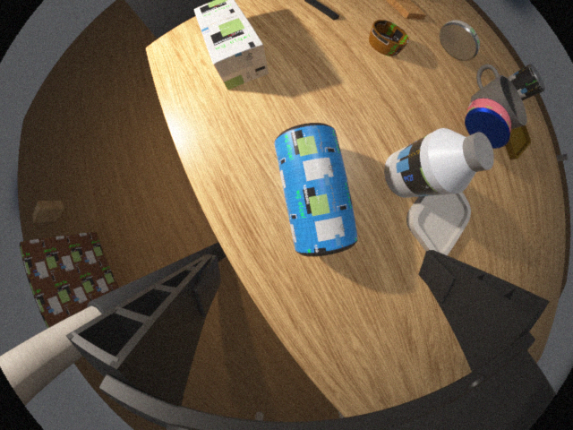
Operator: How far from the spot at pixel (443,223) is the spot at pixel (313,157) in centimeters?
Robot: 21.4
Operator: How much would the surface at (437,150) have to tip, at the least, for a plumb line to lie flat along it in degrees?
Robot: 34
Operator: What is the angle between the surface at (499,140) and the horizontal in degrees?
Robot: 90
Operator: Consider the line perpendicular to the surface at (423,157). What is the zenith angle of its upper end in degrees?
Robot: 90
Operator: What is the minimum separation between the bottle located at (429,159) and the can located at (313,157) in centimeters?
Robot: 6.3
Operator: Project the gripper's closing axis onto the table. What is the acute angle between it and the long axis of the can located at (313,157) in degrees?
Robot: 79
